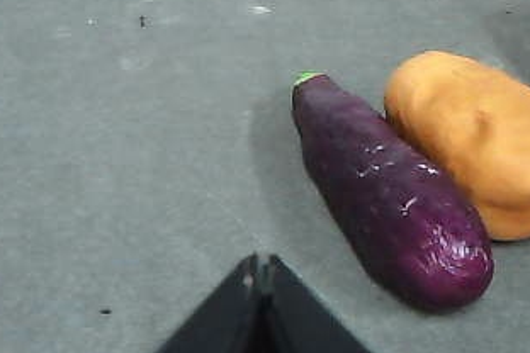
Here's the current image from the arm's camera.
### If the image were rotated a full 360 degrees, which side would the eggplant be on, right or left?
right

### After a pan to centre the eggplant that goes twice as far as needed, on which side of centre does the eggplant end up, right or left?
left

